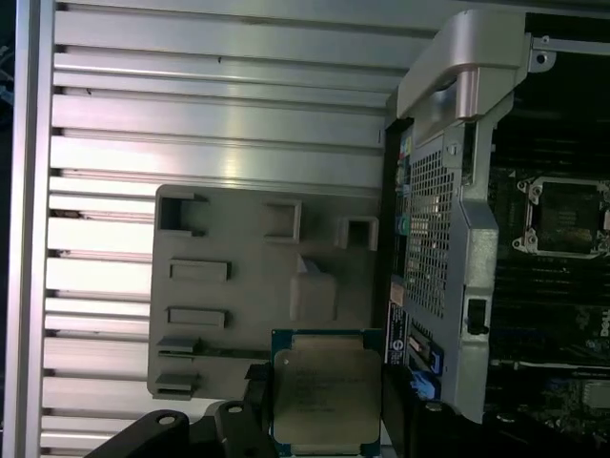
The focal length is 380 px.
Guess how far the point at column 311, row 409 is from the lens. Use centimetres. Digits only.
14.5
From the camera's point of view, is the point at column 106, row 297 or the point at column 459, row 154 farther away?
point at column 106, row 297
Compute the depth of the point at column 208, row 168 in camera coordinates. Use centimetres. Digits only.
36.8
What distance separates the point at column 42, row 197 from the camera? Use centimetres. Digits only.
36.5
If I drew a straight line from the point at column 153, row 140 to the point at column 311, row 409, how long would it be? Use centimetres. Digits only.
31.1
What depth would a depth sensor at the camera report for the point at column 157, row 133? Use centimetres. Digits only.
36.6
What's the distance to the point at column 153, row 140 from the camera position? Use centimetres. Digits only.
36.7
